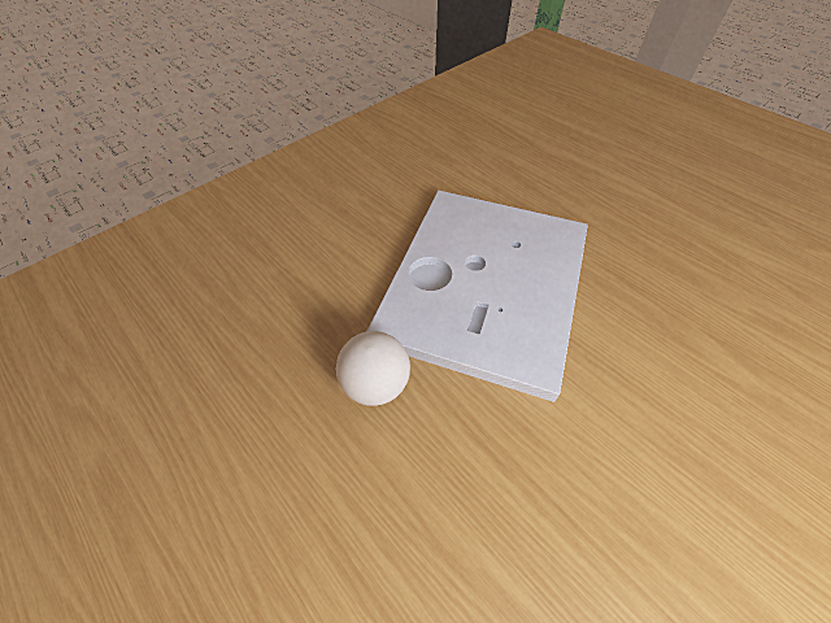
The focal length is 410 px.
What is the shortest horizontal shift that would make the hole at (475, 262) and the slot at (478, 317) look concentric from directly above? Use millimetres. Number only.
64
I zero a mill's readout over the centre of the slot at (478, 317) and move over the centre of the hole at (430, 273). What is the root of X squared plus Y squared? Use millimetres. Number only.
65
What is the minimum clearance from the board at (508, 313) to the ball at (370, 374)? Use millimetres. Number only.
8
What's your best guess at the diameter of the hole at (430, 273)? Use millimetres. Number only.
42
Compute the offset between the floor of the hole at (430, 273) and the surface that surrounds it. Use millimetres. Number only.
11
